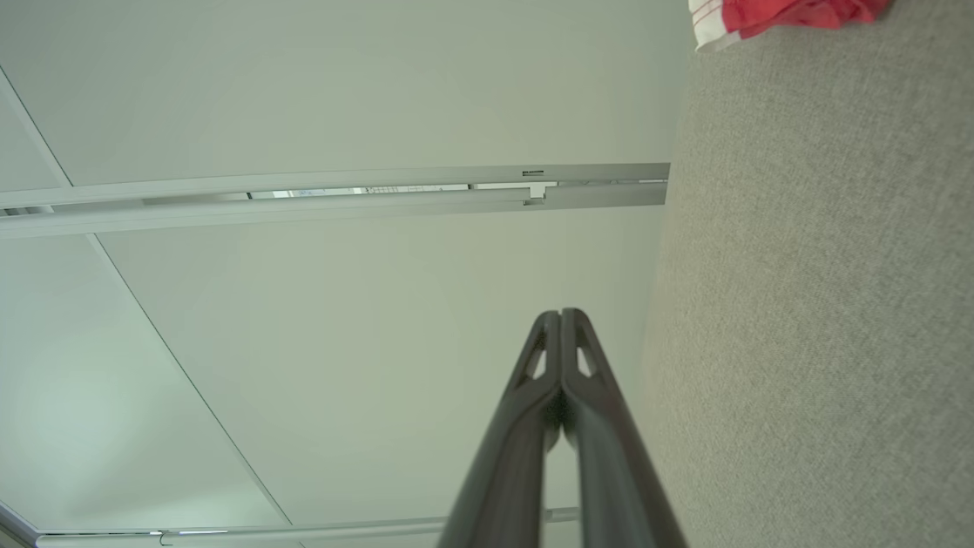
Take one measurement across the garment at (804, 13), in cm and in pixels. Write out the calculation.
Physical size ≈ 7.5 cm
Endpoints: (692, 13), (878, 13)
Size in pixels = 878 − 692 = 186 px
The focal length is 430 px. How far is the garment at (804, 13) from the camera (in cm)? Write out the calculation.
Depth = focal length × physical size / size in pixels = 430 × 7.5 / 186 = 17.3 cm
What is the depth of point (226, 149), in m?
0.65
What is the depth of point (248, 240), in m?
0.71
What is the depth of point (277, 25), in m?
0.57
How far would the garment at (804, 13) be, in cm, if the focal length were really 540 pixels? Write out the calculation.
Depth = focal length × physical size / size in pixels = 540 × 7.5 / 186 = 21.8 cm
